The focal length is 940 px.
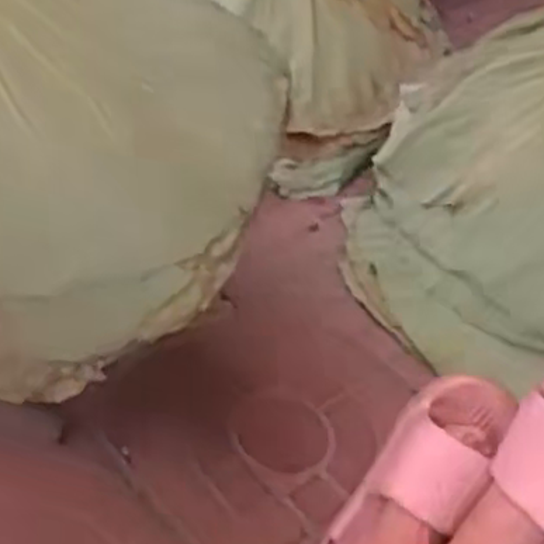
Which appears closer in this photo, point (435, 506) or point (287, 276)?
point (435, 506)

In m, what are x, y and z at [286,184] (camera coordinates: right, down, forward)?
(0.019, -0.119, 1.307)

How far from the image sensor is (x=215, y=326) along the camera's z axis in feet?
3.453

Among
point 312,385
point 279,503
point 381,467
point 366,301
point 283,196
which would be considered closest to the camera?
point 381,467

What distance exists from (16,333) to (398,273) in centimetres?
60.6

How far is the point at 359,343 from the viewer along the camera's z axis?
1073 millimetres

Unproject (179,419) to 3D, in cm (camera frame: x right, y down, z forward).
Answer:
(-9.6, 15.4, 97.4)

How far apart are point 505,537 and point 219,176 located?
1.121 feet

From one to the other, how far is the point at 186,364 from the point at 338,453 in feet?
0.624

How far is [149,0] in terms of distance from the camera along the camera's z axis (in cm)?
90.8

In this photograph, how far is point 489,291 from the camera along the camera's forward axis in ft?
3.656

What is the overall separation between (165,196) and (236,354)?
35.8 cm

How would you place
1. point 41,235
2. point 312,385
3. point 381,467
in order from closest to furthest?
point 41,235 < point 381,467 < point 312,385

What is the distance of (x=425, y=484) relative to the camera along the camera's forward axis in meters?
0.764

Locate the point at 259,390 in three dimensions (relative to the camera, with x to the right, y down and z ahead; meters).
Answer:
(-0.014, 0.128, 1.016)

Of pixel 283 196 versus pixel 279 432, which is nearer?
pixel 279 432

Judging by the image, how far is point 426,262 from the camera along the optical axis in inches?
46.03

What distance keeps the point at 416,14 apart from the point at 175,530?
1071mm

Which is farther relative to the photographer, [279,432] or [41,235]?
[279,432]

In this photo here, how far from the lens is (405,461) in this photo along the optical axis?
0.775 m

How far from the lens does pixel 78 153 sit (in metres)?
0.731

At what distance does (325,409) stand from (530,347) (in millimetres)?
261

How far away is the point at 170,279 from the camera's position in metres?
0.676
